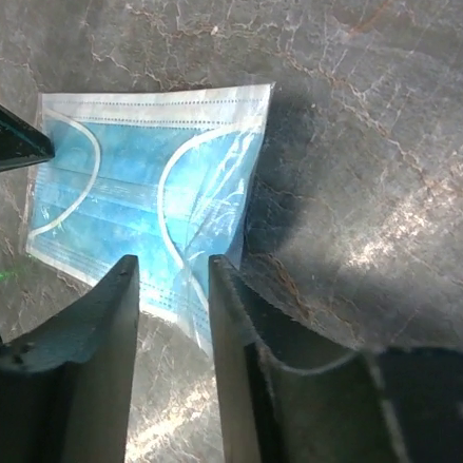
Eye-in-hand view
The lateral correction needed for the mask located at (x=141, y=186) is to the left.
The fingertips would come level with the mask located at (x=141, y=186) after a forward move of 2.3 inches.
